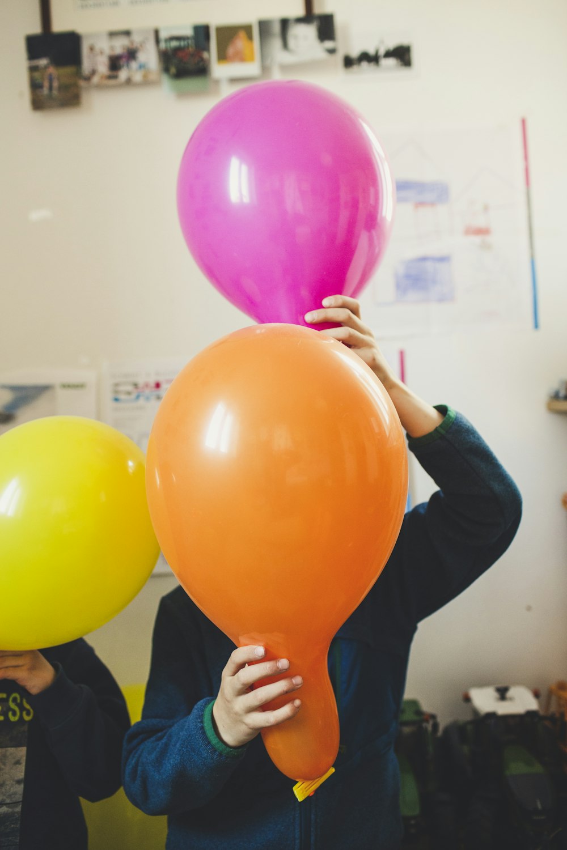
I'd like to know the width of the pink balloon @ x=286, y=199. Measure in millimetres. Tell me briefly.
Looks like 209 millimeters.
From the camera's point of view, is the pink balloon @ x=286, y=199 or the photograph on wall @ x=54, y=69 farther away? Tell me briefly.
It's the photograph on wall.
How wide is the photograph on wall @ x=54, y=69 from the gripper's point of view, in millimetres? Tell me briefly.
Somewhere near 92 millimeters.
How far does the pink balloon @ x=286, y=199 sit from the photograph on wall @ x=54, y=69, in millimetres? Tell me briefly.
They're about 890 millimeters apart.
